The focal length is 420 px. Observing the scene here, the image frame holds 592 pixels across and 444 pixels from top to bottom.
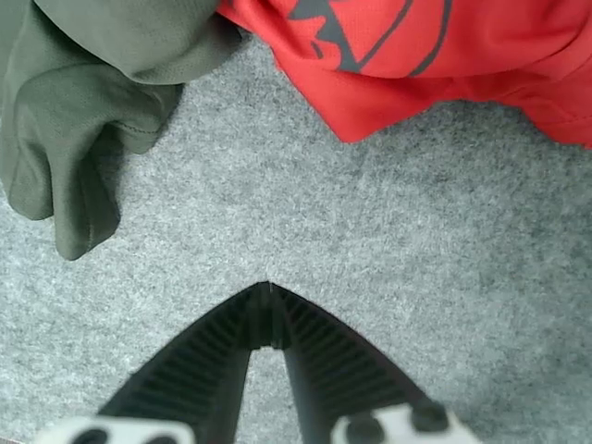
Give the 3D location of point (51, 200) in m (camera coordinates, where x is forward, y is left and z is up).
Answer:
(0.211, 0.123, 0.012)

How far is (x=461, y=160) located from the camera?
21.5 centimetres

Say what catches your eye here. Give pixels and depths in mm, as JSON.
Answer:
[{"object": "olive shirt", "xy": [82, 112], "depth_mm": 175}, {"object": "red shirt", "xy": [417, 45], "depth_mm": 161}]

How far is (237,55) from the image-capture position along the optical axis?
0.207 m

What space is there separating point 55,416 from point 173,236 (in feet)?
0.481

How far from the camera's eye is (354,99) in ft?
0.613

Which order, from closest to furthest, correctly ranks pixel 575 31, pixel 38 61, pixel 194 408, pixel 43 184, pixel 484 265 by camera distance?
pixel 194 408 < pixel 575 31 < pixel 38 61 < pixel 43 184 < pixel 484 265

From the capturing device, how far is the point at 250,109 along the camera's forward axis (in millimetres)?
213

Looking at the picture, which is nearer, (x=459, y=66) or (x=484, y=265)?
(x=459, y=66)

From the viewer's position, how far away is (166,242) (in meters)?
0.234

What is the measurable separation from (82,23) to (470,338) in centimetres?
24.3

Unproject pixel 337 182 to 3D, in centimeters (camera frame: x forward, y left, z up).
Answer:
(22.0, -2.2, 2.1)

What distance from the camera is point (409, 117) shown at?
0.643 ft

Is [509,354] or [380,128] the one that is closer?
[380,128]

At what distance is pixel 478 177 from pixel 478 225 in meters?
0.026

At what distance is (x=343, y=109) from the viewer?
0.191 metres

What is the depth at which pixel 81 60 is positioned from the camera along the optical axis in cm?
18.1

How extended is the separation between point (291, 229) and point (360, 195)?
1.62 inches
